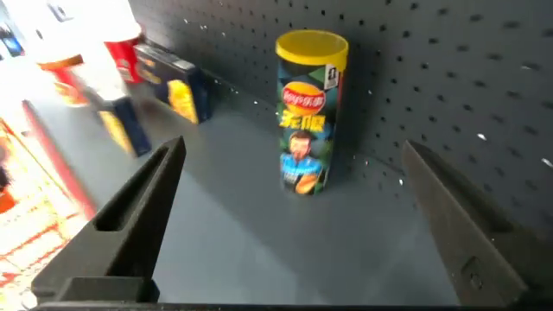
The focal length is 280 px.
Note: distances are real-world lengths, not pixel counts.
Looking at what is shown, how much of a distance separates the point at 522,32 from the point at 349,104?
0.179 meters

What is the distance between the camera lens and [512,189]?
262mm

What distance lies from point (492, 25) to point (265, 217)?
29.6cm

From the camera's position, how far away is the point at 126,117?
1.328 feet

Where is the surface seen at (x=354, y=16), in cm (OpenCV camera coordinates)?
(8.5, -14.4, 29.6)

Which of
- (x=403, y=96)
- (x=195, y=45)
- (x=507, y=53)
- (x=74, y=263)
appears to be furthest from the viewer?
(x=195, y=45)

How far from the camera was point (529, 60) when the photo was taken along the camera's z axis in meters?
0.211

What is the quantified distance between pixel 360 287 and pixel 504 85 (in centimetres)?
23.0

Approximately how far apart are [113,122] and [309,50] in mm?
311

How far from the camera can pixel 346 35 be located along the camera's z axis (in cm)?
31.4

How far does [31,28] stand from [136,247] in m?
1.780

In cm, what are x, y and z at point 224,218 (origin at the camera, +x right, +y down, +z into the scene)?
(-6.4, 8.2, 37.0)

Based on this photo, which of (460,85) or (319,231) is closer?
(460,85)

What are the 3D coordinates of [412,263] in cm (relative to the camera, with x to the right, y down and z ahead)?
(15.6, 12.2, 31.6)

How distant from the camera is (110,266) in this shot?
0.069 meters

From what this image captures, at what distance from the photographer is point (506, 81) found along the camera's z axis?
0.228 meters

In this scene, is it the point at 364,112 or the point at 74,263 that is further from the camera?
the point at 364,112

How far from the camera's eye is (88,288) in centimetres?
6.3

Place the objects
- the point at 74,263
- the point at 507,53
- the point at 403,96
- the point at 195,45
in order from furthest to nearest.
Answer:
the point at 195,45, the point at 403,96, the point at 507,53, the point at 74,263

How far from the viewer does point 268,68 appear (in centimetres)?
41.6

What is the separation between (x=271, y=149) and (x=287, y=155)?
10.9cm

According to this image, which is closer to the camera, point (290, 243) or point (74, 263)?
point (74, 263)

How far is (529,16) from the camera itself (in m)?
0.200
